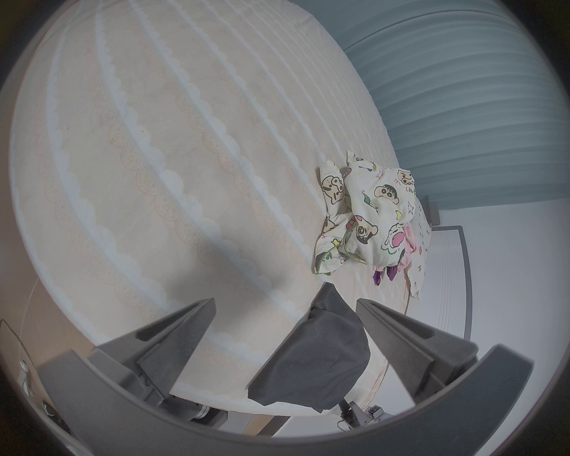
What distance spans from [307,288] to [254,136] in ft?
0.714

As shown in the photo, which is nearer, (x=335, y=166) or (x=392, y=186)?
(x=335, y=166)

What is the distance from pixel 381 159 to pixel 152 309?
0.760 m

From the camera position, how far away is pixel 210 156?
13.8 cm

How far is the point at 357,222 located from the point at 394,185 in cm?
14.4

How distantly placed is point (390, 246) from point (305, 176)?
17.0 centimetres

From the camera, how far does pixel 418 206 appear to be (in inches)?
34.56

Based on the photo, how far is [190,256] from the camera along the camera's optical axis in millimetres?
124

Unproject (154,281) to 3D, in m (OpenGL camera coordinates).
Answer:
(-0.108, -0.044, -0.101)

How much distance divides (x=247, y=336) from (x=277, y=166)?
21.1 cm

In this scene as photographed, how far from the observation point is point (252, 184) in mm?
169

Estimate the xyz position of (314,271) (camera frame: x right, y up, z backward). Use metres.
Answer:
(0.044, -0.063, -0.217)

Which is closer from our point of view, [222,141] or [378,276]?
[222,141]

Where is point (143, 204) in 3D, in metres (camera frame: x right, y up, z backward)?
(-0.116, 0.019, -0.099)

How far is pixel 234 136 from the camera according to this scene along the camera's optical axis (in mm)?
156

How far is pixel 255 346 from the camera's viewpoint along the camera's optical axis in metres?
0.154

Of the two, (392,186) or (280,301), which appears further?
(392,186)

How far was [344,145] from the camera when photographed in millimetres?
323

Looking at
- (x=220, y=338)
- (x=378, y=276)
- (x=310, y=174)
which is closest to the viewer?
(x=220, y=338)

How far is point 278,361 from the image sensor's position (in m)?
0.156

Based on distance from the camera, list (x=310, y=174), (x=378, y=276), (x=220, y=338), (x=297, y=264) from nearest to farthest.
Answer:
(x=220, y=338), (x=297, y=264), (x=310, y=174), (x=378, y=276)

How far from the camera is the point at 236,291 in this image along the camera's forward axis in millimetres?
148

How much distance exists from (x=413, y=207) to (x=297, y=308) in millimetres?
291
